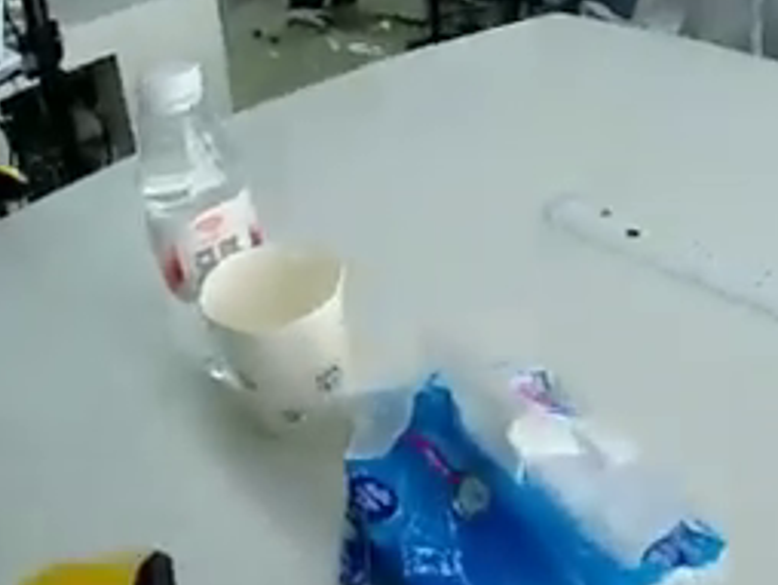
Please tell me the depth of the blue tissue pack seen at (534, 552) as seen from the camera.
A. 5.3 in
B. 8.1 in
B.
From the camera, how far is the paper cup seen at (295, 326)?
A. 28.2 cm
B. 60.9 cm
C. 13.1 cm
A.
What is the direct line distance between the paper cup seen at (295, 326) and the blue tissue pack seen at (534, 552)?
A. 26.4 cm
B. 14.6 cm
B.
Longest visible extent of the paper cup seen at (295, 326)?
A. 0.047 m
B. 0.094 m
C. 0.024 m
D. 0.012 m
B.
